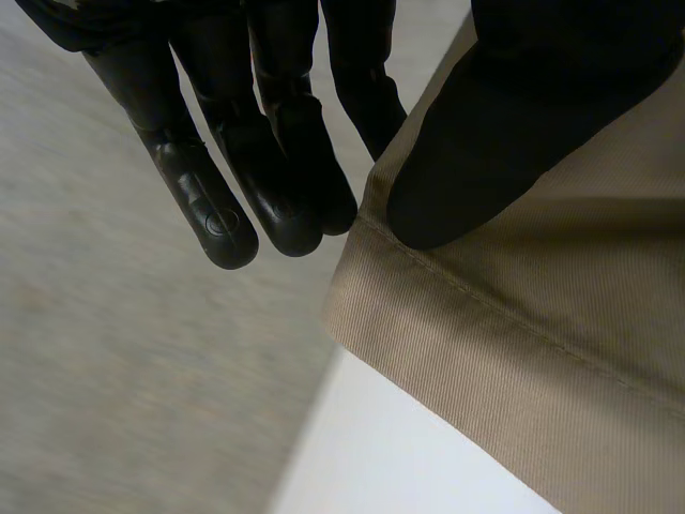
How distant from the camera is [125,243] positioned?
0.56m

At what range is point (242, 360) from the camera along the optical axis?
60.5 centimetres

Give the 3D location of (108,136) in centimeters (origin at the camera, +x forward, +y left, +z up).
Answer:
(55.1, 31.1, 16.4)

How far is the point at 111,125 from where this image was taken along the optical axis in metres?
0.55

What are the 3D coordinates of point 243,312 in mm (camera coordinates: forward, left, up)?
(605, 144, -74)

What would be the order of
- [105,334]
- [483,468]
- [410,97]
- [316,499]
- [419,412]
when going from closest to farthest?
[483,468] < [419,412] < [316,499] < [105,334] < [410,97]

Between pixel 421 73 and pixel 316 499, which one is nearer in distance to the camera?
pixel 316 499

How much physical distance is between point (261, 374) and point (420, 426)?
1.085ft

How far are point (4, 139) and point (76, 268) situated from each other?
0.18m

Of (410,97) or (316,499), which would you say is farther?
(410,97)

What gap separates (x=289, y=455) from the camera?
1.904 ft

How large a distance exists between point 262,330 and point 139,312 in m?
0.17

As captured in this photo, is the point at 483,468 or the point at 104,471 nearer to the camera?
the point at 483,468

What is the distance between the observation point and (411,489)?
31.5cm

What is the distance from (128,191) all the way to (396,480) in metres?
0.48

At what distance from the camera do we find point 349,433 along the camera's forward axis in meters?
0.45

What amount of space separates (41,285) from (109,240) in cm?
9.8

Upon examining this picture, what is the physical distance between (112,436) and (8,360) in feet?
0.53

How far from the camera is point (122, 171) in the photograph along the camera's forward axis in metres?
0.56

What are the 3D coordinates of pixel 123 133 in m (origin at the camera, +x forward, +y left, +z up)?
(0.556, 0.293, 0.170)

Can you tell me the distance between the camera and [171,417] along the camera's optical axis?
0.58m

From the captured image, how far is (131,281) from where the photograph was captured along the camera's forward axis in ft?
1.84

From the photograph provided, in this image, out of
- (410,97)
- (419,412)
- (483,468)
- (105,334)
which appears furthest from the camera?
(410,97)
